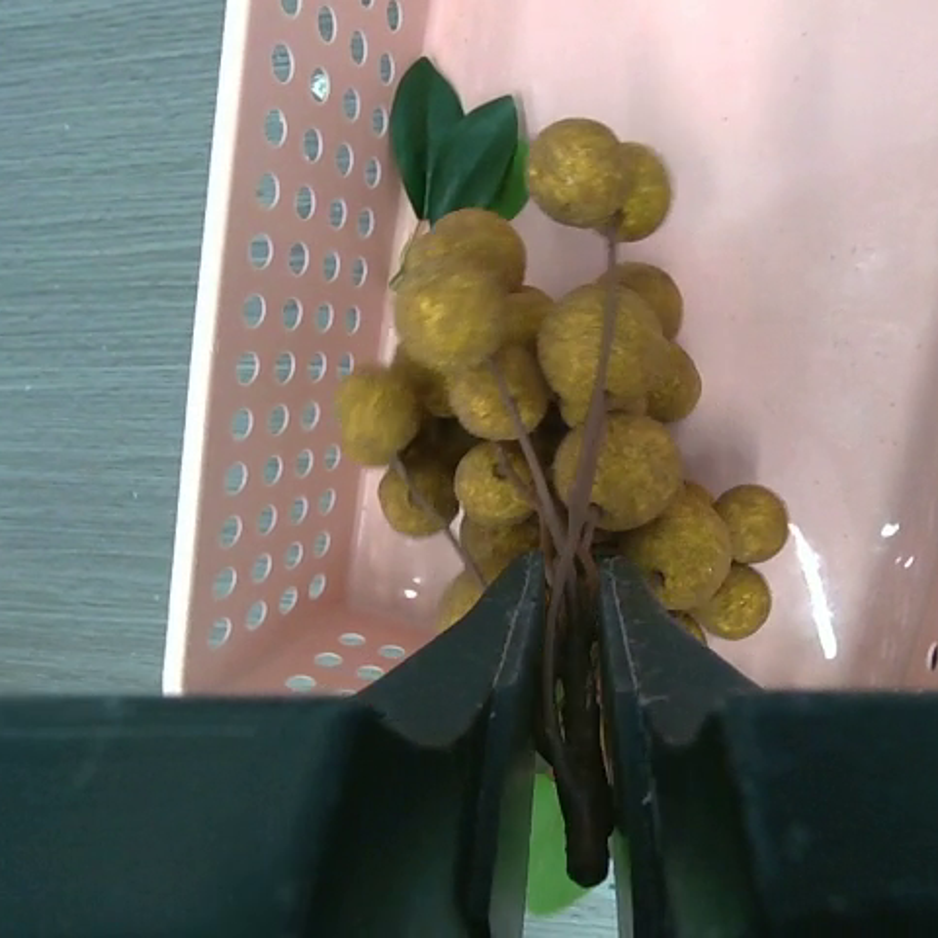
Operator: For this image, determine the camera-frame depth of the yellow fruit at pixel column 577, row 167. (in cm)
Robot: 15.3 centimetres.
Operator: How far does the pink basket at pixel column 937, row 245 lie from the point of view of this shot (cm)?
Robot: 22.1 centimetres.
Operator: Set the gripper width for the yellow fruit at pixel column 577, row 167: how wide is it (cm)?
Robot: 2.0 centimetres.
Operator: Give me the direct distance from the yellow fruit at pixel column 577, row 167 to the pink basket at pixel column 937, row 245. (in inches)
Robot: 4.9 inches.
